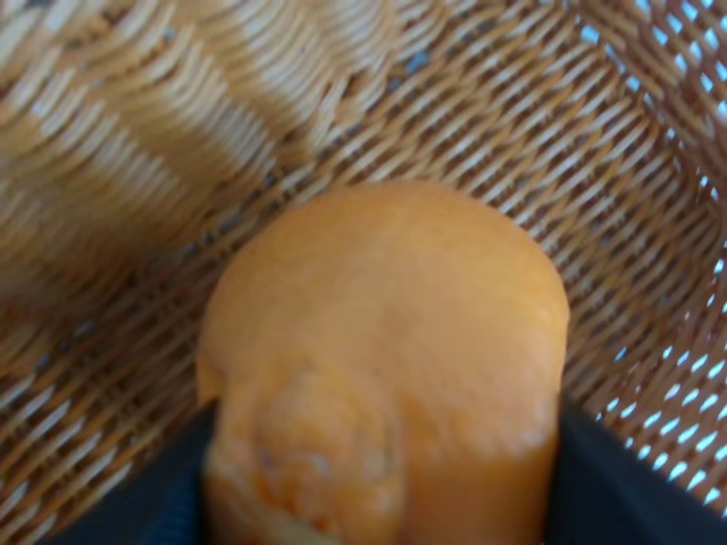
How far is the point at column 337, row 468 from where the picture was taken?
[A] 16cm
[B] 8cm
[B]
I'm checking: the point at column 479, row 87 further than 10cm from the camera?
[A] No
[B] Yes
[B]
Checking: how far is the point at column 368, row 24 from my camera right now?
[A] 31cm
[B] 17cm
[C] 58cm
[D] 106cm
[B]
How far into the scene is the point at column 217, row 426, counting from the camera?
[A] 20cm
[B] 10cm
[B]
